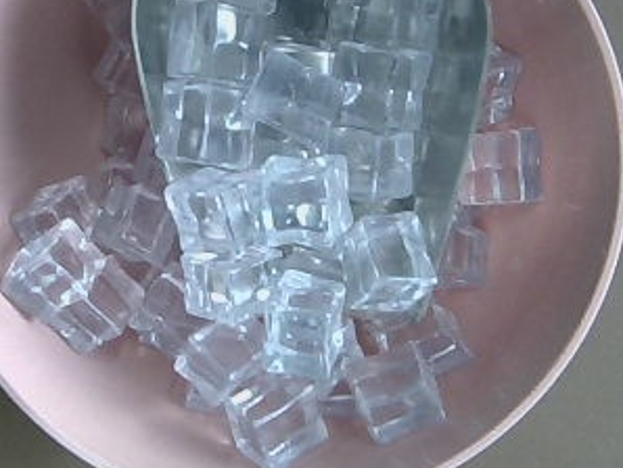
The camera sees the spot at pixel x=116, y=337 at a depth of 12.4 inches.
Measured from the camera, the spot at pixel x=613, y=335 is 15.4 inches away.
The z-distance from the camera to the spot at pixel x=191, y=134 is 11.2 inches.
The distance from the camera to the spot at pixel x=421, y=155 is 11.3 inches.
